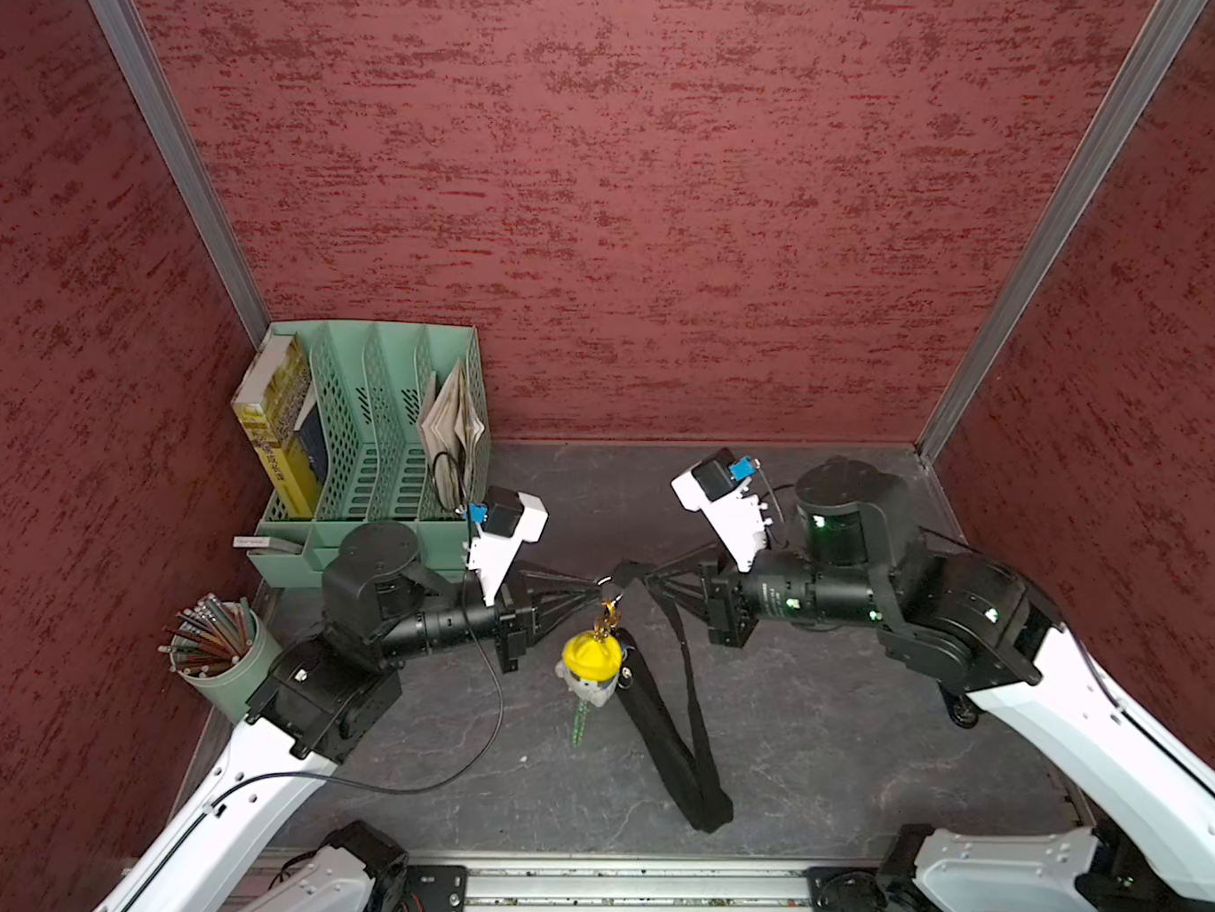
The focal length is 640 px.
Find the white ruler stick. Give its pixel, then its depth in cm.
(245, 541), 86.7 cm
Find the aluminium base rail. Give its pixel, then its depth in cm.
(353, 902), 61.7 cm
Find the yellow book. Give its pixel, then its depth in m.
(270, 397), 0.934 m
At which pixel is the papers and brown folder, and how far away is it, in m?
(451, 428), 0.941 m
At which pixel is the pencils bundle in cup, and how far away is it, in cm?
(209, 636), 82.7 cm
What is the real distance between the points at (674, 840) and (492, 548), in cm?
51.1
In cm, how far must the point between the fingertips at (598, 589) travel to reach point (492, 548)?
11.9
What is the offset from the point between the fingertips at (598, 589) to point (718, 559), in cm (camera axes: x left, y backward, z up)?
-9.5, 7.5, 3.4
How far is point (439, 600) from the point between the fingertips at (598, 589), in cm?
14.4
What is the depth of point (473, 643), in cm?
54.2
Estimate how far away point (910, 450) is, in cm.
125.6
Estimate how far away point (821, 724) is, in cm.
89.9
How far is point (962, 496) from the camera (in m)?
1.176
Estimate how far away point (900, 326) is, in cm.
107.1
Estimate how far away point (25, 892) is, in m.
0.626
